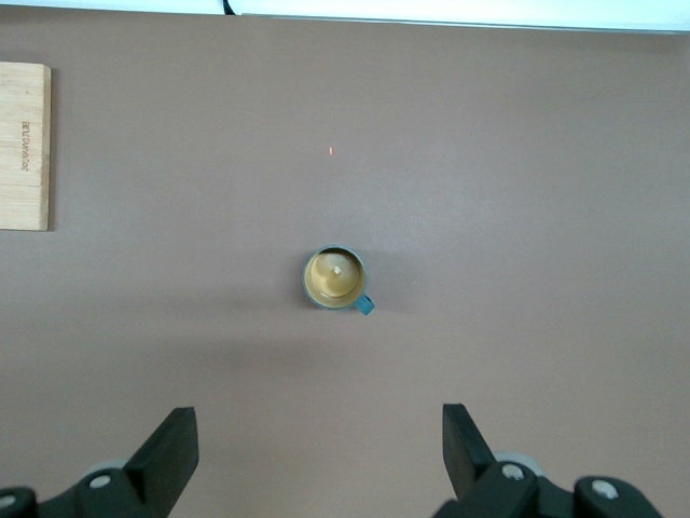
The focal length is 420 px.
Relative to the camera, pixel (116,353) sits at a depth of 24.4 inches.
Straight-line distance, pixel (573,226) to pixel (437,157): 9.1 inches.
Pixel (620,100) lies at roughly 24.5 inches from the camera.
